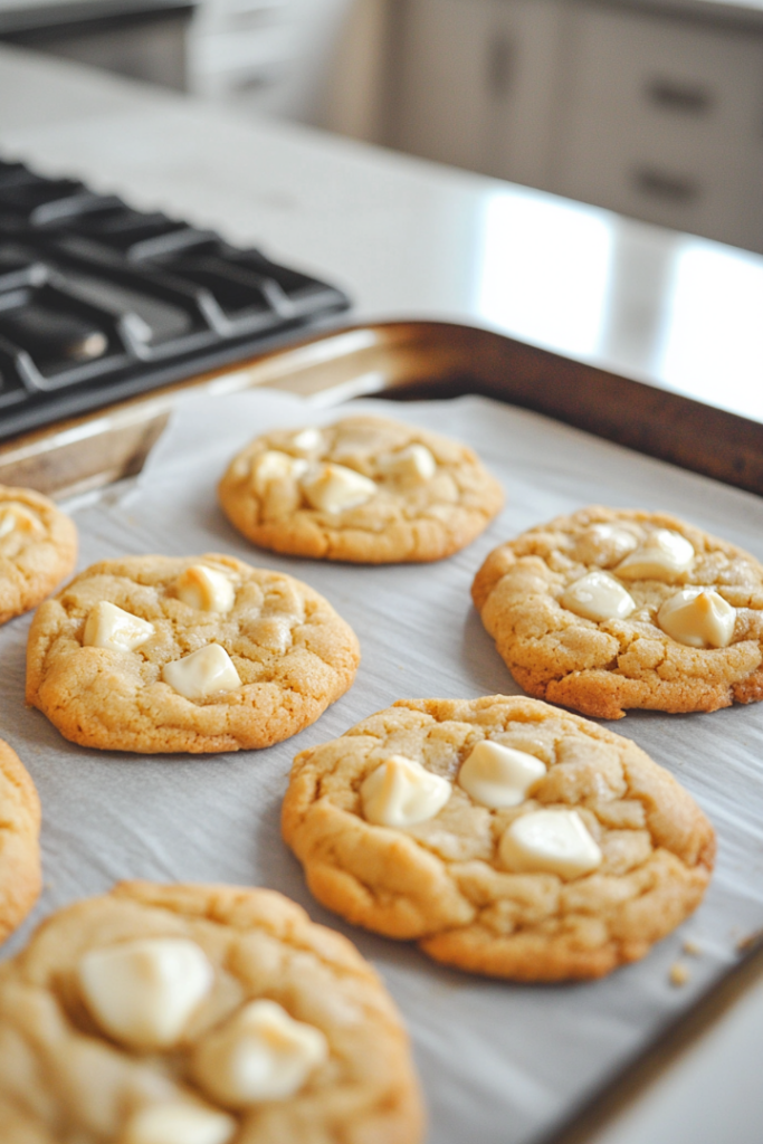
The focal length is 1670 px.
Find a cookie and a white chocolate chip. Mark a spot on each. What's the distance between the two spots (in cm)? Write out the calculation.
Cookie: at (498, 837), depth ≈ 32.0 cm
White chocolate chip: at (145, 989), depth ≈ 27.4 cm
Offset across the image ≈ 6.4 cm
Depth offset = 32.0 - 27.4 = 4.6 cm
Total distance = √(offset across the image² + depth offset²) = √(6.4² + 4.6²) = 7.9 cm
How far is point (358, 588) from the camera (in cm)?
42.0
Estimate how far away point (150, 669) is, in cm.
37.0
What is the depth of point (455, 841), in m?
0.319
